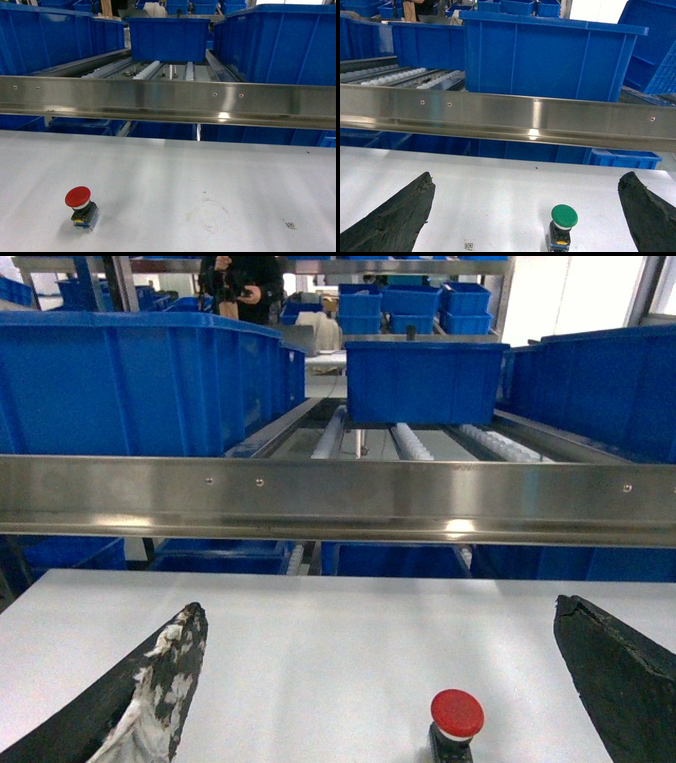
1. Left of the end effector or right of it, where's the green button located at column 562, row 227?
Right
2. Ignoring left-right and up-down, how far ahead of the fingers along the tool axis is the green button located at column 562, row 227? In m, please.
0.130 m
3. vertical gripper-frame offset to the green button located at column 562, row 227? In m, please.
0.212 m down
